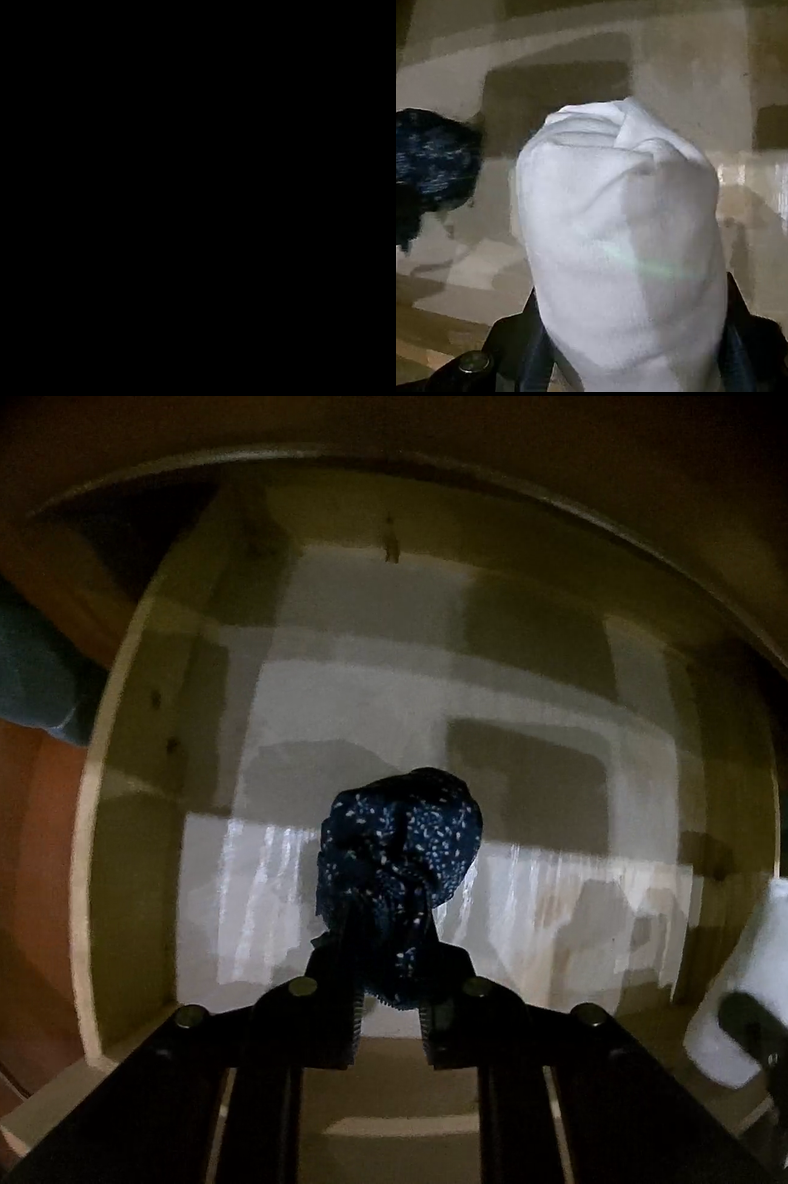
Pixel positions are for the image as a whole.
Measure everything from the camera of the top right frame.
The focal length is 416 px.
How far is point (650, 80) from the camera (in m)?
0.233
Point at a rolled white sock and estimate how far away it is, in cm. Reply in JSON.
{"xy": [624, 258], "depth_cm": 8.1}
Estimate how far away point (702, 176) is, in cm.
8.6
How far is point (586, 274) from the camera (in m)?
0.083
